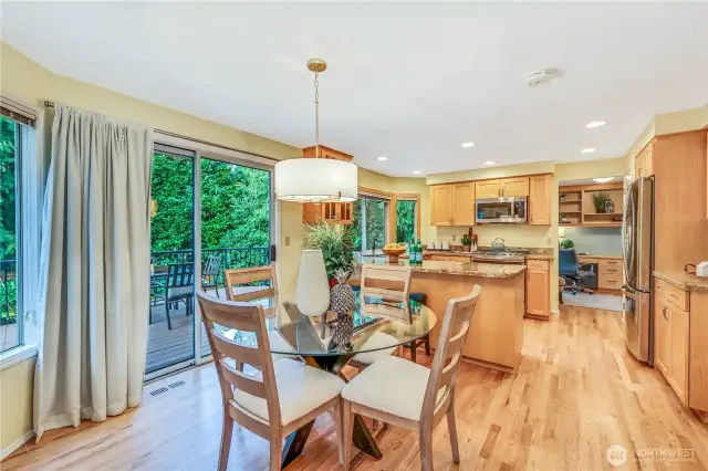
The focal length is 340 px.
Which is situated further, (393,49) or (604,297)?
(604,297)

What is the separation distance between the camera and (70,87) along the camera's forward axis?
7.41 ft

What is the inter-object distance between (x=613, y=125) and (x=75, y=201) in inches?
178

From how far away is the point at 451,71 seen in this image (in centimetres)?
214

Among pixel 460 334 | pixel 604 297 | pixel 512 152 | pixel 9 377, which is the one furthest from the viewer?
pixel 604 297

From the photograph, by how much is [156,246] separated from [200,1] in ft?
8.61

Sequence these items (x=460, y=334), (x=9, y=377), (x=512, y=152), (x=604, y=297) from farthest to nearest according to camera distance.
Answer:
(x=604, y=297), (x=512, y=152), (x=9, y=377), (x=460, y=334)

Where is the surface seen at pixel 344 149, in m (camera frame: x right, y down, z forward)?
(-0.12, -1.08, 4.24)

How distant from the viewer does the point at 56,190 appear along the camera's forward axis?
83.4 inches

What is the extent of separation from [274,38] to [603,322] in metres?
5.25

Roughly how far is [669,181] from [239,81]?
3.65 meters

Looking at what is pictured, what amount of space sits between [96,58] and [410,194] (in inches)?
200

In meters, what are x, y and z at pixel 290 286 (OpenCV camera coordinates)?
(-0.76, 0.61, 4.01)

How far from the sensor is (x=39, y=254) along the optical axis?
212 cm

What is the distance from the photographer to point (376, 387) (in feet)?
5.60

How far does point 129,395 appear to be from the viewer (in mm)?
2416

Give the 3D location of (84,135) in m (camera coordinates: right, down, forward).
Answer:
(-1.78, -0.66, 2.22)

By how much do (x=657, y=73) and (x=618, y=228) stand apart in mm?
5867

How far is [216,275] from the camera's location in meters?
4.44

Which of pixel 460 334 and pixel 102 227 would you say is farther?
pixel 102 227

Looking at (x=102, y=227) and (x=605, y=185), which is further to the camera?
(x=605, y=185)

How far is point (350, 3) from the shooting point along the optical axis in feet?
4.95

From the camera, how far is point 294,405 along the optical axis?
1.58 metres
